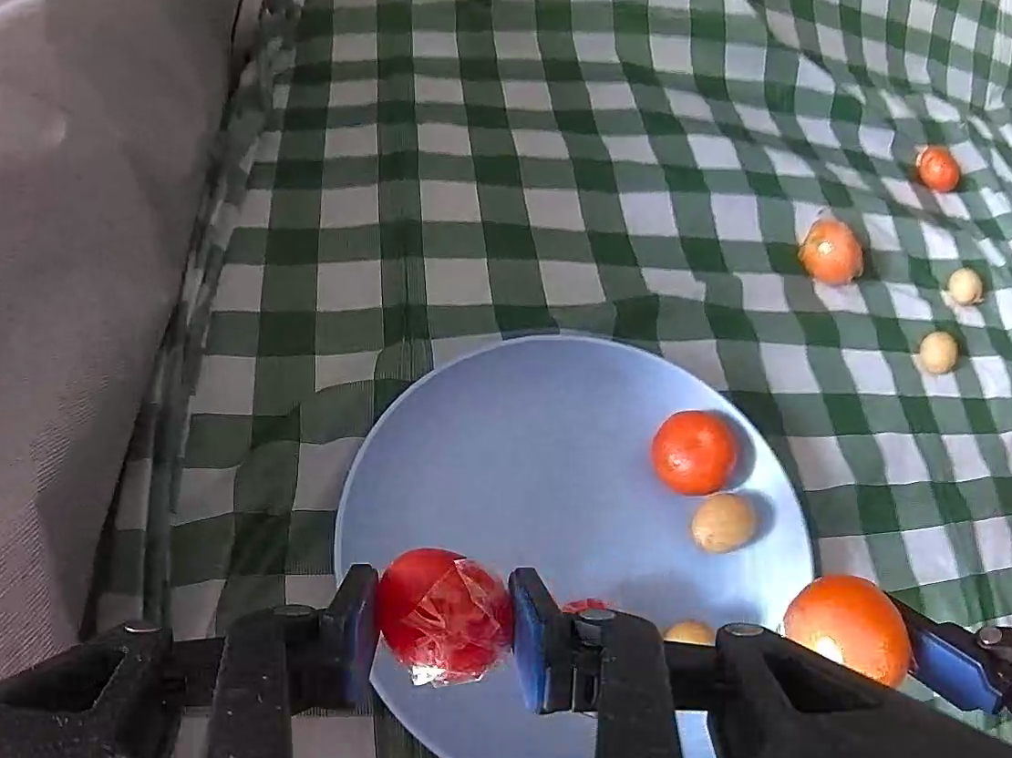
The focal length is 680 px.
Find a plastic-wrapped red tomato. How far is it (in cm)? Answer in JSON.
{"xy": [445, 618], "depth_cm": 12.9}
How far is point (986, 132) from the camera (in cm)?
45.7
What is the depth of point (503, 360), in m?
0.294
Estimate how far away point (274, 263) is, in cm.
34.0
